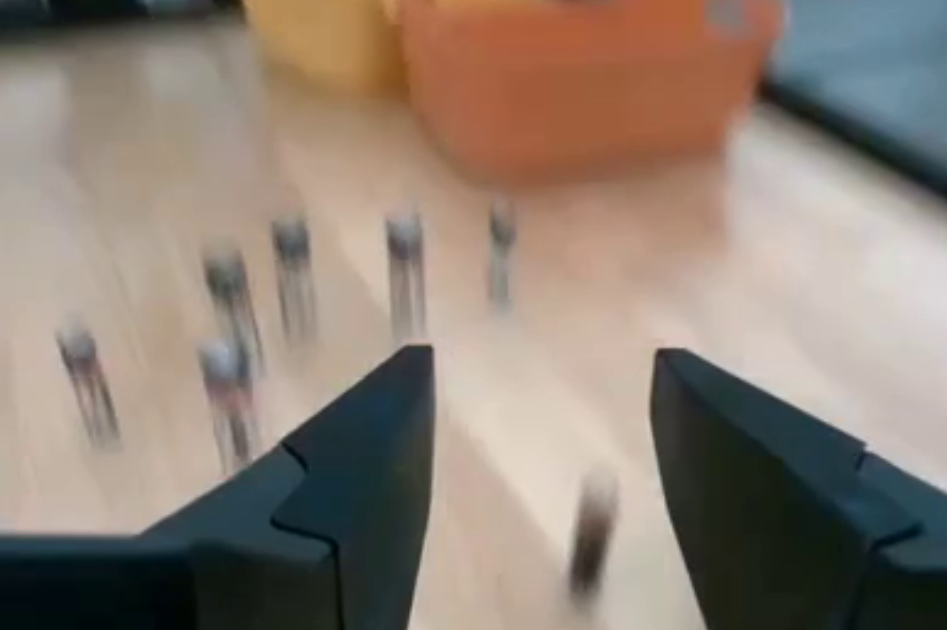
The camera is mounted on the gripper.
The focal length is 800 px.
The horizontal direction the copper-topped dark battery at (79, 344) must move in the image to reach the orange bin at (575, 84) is right.
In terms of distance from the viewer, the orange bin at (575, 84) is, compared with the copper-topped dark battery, farther.
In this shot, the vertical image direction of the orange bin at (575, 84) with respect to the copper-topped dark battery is up.
